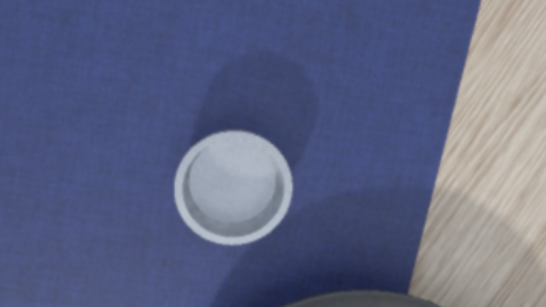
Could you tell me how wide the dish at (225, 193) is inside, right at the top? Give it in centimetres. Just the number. 4.9
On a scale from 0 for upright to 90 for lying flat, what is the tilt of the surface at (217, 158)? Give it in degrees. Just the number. 90
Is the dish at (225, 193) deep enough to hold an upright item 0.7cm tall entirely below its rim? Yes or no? Yes
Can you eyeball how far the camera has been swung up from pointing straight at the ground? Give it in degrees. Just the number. 15
